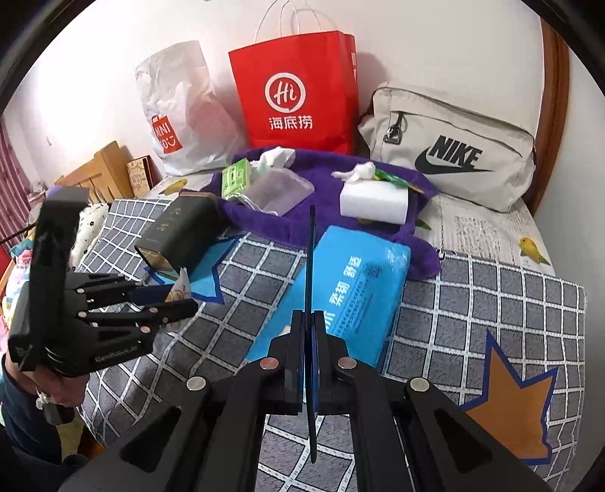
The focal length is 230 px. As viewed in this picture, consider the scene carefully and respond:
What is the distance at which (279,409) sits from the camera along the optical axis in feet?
0.215

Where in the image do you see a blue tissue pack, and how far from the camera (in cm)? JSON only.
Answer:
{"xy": [352, 288], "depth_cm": 18.0}

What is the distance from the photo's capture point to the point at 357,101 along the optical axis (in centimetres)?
39.9

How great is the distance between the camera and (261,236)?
31.6cm

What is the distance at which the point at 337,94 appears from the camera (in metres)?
0.335

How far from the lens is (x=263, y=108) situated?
0.397 m

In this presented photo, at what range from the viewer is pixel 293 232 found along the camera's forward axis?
0.922 feet

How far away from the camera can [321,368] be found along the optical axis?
0.252 ft

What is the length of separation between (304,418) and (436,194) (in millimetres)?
379

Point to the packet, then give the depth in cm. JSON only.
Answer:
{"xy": [182, 282], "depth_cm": 19.3}

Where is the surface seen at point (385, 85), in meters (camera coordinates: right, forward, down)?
(0.142, 0.319, -0.311)

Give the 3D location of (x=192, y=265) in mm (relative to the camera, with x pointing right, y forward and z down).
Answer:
(-156, 288, 10)

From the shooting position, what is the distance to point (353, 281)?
0.605 feet

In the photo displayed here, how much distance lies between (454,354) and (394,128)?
357 mm

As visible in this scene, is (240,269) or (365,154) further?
(365,154)

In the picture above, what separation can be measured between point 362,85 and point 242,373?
55.7 cm

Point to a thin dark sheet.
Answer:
(311, 246)

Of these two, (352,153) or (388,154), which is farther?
(352,153)

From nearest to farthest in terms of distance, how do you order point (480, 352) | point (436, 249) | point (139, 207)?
point (480, 352) < point (436, 249) < point (139, 207)

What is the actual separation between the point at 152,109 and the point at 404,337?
2.003ft
